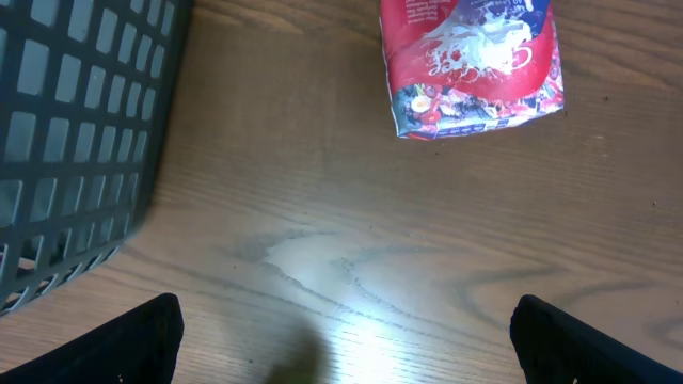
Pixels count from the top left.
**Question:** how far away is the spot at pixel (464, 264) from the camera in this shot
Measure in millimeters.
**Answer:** From the viewpoint of this photo, the spot at pixel (464, 264) is 335 mm away.

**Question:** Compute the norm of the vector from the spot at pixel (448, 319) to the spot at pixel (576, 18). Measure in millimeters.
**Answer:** The vector from the spot at pixel (448, 319) to the spot at pixel (576, 18) has a length of 306 mm.

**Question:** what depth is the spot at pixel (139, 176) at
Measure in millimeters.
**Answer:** In camera coordinates, the spot at pixel (139, 176) has a depth of 306 mm.

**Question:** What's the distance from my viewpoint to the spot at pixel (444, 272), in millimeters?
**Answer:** Looking through the camera, the spot at pixel (444, 272) is about 336 mm away.

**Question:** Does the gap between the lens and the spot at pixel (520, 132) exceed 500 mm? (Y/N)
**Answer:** N

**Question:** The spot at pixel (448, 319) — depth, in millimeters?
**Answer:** The range from the camera to the spot at pixel (448, 319) is 339 mm.

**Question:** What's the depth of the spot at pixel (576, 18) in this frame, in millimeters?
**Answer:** The spot at pixel (576, 18) is at a depth of 315 mm.

